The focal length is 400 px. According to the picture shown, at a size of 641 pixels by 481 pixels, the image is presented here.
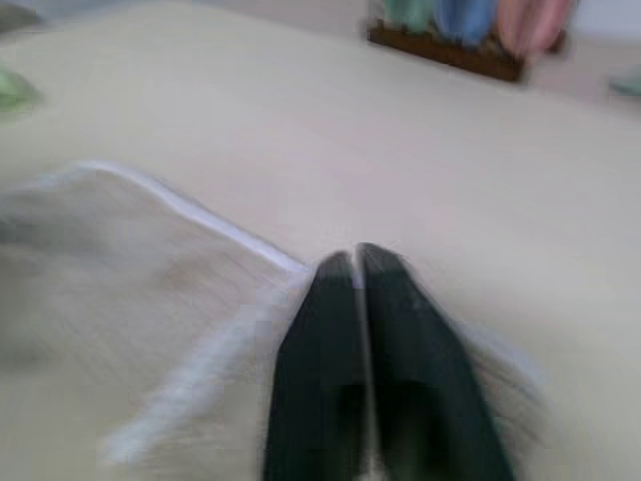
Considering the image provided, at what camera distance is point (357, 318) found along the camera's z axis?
0.068 m

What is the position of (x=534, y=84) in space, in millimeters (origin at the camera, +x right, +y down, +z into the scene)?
(207, -147, 370)

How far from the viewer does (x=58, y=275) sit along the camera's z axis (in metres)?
0.226

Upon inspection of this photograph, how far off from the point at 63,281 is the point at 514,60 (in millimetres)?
423

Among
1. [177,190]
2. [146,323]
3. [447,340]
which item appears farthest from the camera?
[177,190]

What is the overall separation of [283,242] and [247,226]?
0.093 feet

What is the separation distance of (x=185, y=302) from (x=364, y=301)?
151 millimetres

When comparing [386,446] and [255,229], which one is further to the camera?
[255,229]

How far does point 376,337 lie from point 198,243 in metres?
0.188

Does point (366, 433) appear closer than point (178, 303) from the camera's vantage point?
Yes

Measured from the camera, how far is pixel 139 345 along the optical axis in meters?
0.189

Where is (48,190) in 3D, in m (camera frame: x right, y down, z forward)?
(-0.195, -0.036, 0.284)

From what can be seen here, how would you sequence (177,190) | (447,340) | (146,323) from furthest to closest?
1. (177,190)
2. (146,323)
3. (447,340)

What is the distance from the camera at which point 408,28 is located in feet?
1.432

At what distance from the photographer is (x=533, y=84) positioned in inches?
14.57

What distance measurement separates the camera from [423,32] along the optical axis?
43.0cm

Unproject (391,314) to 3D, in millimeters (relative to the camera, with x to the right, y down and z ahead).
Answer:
(13, 13, 67)

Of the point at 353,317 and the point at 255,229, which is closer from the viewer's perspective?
the point at 353,317

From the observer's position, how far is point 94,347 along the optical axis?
0.193m

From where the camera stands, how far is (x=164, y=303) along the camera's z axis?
0.205 m

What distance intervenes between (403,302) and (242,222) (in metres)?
0.194

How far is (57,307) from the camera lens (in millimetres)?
212

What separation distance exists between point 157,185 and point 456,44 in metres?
0.333
